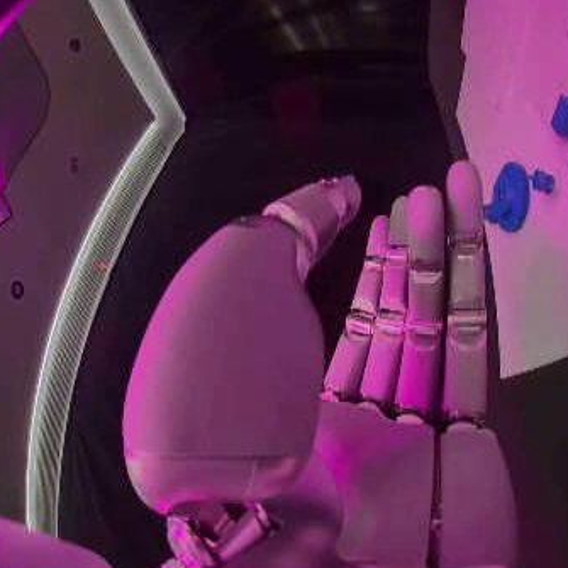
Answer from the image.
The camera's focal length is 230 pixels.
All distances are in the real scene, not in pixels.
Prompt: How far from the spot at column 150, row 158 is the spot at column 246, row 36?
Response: 97.2 centimetres

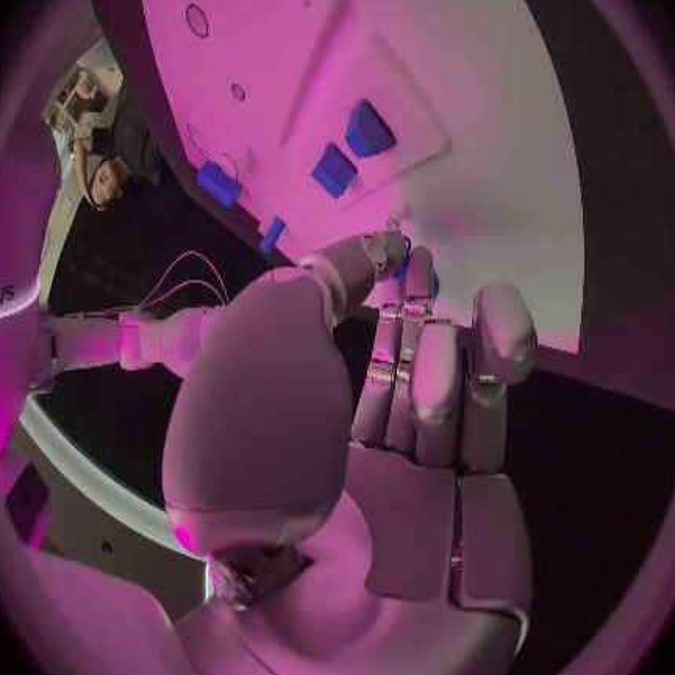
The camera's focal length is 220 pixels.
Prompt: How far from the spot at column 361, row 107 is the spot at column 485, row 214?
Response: 8.0 centimetres

